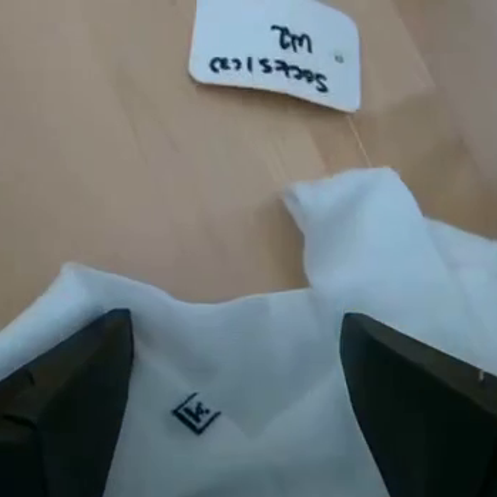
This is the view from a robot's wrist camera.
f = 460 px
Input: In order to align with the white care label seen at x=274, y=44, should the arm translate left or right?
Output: right
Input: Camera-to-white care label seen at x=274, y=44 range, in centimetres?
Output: 13
